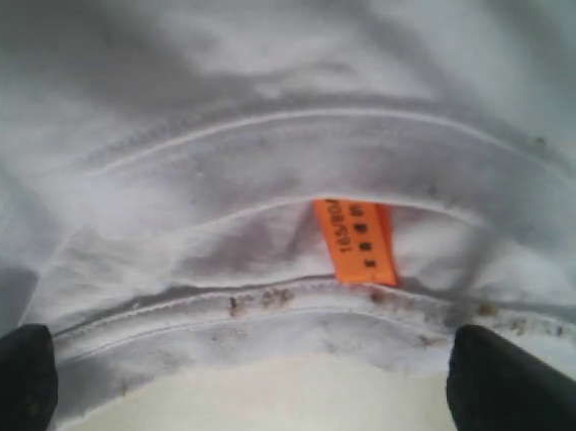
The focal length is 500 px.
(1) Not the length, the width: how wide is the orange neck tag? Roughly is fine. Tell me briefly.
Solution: Approximately 15 mm.
